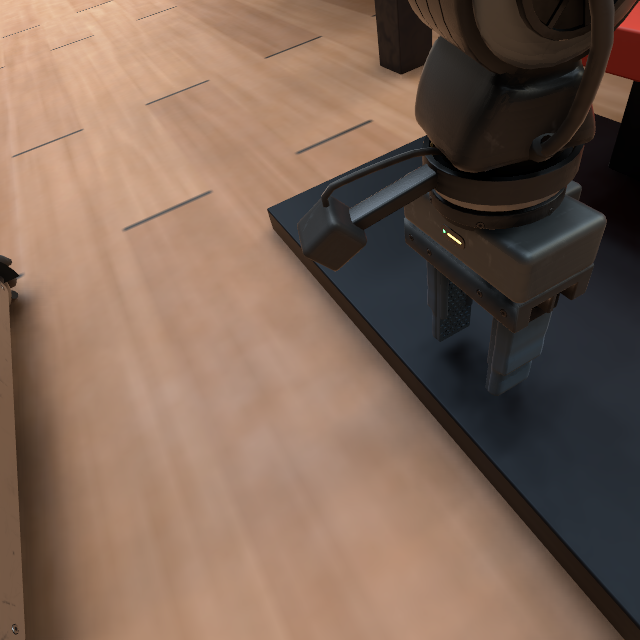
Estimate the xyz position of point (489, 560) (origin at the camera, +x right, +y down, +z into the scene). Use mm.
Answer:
(103, 146, 285)

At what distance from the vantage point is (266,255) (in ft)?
1.720

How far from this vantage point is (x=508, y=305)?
228 mm

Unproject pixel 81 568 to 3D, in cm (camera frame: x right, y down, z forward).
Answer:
(-16.7, 17.4, 32.8)

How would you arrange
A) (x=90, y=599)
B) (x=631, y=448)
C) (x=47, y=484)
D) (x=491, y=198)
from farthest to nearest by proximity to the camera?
(x=47, y=484) > (x=90, y=599) > (x=631, y=448) > (x=491, y=198)

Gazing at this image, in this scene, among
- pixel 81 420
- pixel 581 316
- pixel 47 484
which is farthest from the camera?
pixel 81 420

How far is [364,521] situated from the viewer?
31.3cm

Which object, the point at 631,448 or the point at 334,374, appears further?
the point at 334,374

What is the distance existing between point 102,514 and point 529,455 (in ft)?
1.005

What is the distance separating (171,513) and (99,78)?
1088 mm

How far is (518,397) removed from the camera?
32.0cm

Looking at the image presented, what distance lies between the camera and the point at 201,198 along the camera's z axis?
0.634 meters

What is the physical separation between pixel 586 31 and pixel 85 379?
455mm

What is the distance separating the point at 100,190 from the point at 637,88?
2.213 ft

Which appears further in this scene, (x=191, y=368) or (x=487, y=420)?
(x=191, y=368)

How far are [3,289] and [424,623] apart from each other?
0.452 meters

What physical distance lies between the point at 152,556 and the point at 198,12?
1.446 m

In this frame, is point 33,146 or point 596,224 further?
point 33,146

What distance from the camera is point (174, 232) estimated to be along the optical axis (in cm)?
59.0

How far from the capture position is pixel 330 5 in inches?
44.26

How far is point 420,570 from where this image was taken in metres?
0.288

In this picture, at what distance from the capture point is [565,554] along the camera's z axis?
0.262 metres

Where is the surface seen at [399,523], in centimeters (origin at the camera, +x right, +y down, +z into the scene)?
(5.2, 13.4, 30.8)
